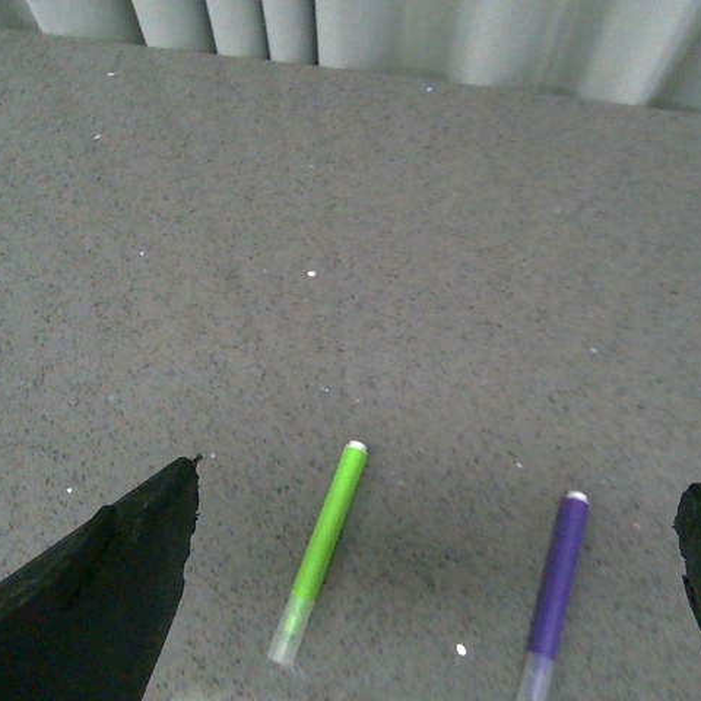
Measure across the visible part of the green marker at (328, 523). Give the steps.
Real size: about 13.0 cm
Opposite edges: (278, 661), (358, 443)
Apparent size = sqrt((358 - 278)^2 + (661 - 443)^2) = 232 px
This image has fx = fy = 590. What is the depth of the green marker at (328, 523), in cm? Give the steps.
Depth = focal length * real size / apparent size = 590 * 13.0 / 232 = 33.1 cm
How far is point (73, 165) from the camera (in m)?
0.486
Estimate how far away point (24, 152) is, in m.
0.492
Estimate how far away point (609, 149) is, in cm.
51.8
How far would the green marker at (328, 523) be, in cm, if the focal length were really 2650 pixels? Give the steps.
Depth = focal length * real size / apparent size = 2650 * 13.0 / 232 = 148.5 cm
